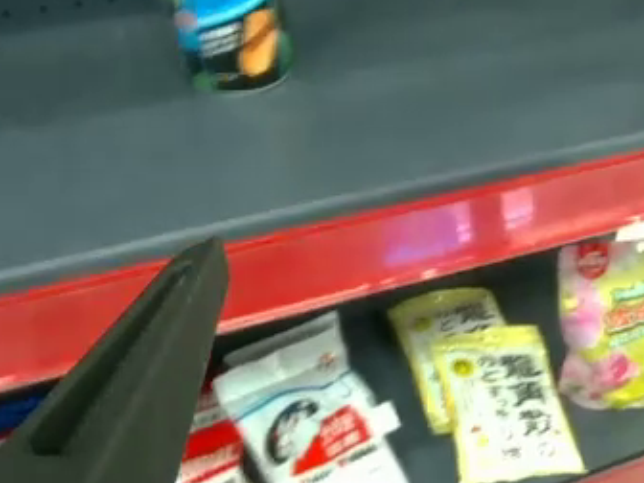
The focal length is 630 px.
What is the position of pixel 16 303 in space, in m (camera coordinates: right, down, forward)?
(-0.126, 0.027, 0.286)

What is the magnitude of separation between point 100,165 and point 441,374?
45.2 centimetres

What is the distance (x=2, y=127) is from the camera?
0.41 metres

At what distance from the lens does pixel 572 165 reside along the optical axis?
1.029 feet

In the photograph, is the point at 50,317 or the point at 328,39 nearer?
the point at 50,317

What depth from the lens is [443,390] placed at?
2.211 feet

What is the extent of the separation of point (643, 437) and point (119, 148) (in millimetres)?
584

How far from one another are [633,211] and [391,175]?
13.6 cm

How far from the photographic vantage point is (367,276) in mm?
306

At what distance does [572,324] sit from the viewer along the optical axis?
23.73 inches

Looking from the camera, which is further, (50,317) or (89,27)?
(89,27)

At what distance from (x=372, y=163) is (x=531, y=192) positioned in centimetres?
8.3

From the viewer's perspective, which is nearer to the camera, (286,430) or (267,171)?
(267,171)

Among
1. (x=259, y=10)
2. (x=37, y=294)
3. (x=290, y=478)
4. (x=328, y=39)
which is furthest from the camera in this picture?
(x=290, y=478)

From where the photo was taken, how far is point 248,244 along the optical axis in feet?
0.97

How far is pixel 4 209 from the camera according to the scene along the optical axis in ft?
1.10

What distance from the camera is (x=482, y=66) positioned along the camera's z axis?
402mm

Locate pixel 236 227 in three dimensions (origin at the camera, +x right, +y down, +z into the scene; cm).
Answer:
(-3.7, -0.6, 29.8)

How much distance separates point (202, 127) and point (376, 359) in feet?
1.44

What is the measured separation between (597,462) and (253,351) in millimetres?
402

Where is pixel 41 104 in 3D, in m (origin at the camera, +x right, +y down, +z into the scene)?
(-0.168, -0.082, 0.424)

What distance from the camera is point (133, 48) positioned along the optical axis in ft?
1.58

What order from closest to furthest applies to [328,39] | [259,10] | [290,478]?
[259,10]
[328,39]
[290,478]
